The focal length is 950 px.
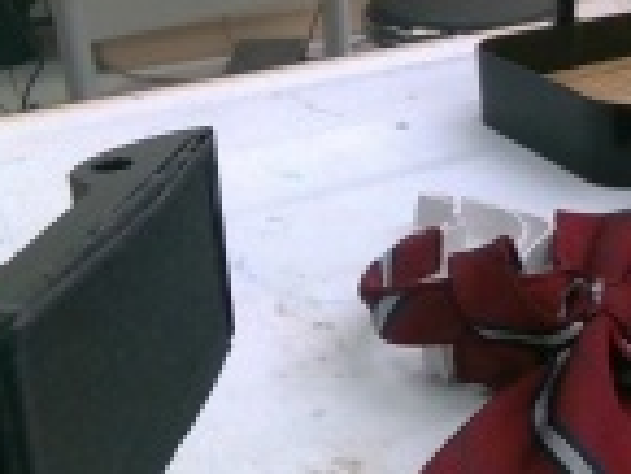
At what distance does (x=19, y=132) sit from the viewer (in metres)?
0.401

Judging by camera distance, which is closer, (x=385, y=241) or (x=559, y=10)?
(x=385, y=241)

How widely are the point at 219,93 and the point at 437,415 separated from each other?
245 millimetres

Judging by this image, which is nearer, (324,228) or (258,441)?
(258,441)

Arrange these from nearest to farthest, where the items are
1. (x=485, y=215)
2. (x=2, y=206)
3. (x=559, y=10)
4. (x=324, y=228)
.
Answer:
(x=485, y=215) < (x=324, y=228) < (x=2, y=206) < (x=559, y=10)

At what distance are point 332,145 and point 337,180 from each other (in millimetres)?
31

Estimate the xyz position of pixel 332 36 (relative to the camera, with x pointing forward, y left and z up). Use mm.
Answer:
(2162, -42, 456)

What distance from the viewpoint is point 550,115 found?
1.056 feet

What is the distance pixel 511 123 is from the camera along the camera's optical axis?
0.347m

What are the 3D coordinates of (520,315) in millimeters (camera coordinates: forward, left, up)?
(204, -44, -17)

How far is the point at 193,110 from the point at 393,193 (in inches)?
4.85

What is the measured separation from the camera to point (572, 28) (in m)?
0.384

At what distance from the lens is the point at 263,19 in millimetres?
2715

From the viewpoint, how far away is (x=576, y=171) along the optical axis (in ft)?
1.040

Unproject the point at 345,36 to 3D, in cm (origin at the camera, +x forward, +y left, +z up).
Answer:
(216.0, -7.1, 45.7)

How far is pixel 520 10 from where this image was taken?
1390mm

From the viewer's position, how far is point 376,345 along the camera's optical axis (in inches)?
9.52

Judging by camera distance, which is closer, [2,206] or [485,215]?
[485,215]

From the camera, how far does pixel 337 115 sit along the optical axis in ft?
1.279

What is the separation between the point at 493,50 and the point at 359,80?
0.254 ft

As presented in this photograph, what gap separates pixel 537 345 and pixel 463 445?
0.101 feet

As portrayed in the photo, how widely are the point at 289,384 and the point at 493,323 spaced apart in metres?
0.053

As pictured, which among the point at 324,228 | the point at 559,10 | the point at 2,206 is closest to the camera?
the point at 324,228
